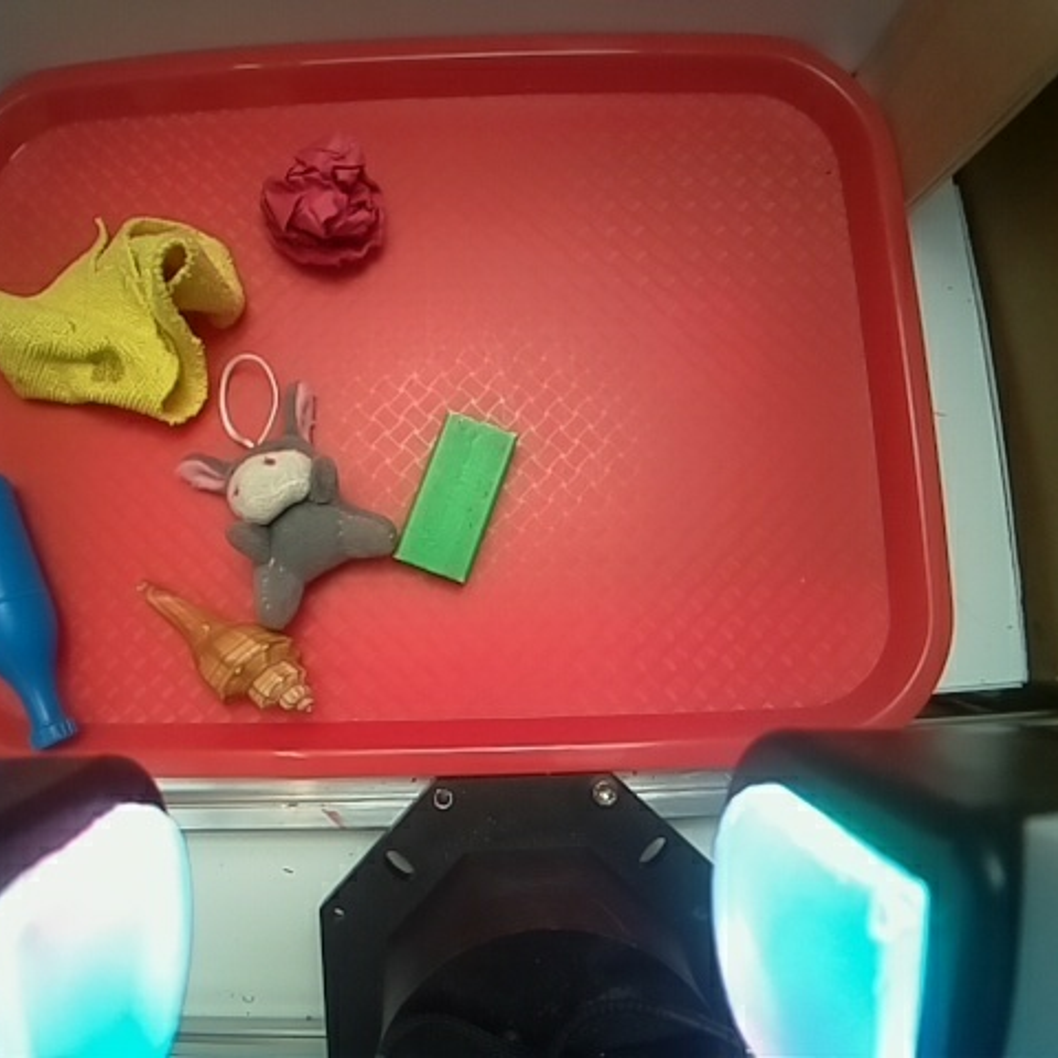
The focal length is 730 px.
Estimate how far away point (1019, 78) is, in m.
0.22
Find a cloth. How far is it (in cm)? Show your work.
Pixel: (109, 318)
Edges: (83, 404), (114, 235)
Apparent span = √((114 - 83)² + (404 - 235)²) = 172 px
Real span ≈ 7.0 cm
Depth = focal length × real span / apparent span = 730 × 7.0 / 172 = 29.7 cm
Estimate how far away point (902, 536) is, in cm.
27.6
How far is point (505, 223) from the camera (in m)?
0.30
